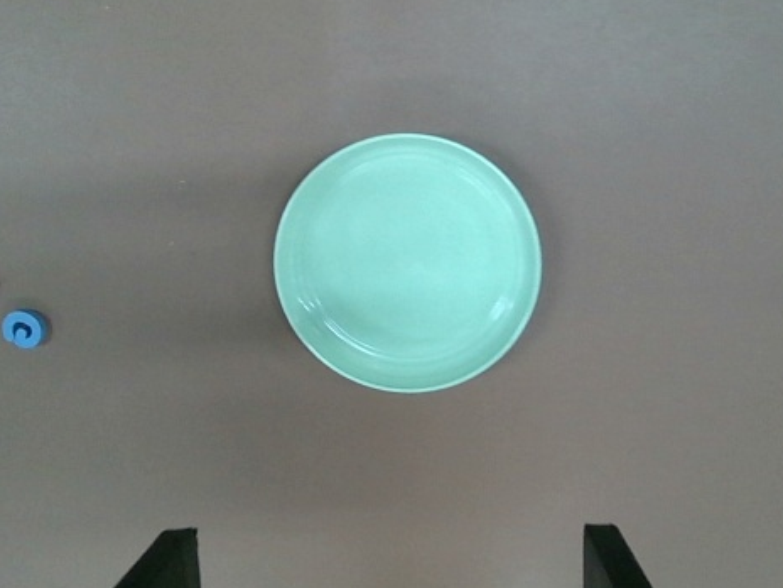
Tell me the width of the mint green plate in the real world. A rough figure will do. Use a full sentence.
The breadth of the mint green plate is about 20 cm.

